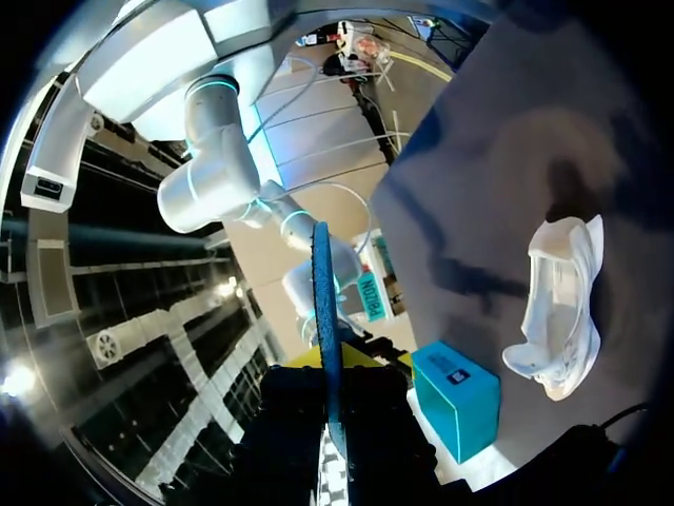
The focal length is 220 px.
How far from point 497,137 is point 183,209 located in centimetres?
51.9

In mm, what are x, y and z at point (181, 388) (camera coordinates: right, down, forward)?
(-3218, 2719, 3230)

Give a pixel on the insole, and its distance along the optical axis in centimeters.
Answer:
(324, 306), 8.6 centimeters

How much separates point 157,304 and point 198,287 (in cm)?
153.8

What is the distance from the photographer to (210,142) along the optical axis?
291 millimetres

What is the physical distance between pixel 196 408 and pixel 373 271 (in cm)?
485.9

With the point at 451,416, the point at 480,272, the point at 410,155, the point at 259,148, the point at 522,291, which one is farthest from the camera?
the point at 259,148

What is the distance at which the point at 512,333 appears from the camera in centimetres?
33.0

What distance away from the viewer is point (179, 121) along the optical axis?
0.366 meters

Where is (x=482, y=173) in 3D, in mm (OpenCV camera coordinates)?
(258, -149, 308)

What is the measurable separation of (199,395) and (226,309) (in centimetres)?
284.2

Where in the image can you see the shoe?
(560,308)

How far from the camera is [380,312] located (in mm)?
1839

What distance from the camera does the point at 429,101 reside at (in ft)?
3.939

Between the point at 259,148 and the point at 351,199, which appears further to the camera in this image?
the point at 351,199

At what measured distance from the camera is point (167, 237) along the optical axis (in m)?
4.047

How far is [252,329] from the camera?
661.1 centimetres

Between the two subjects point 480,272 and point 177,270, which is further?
point 177,270

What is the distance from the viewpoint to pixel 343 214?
7.202ft
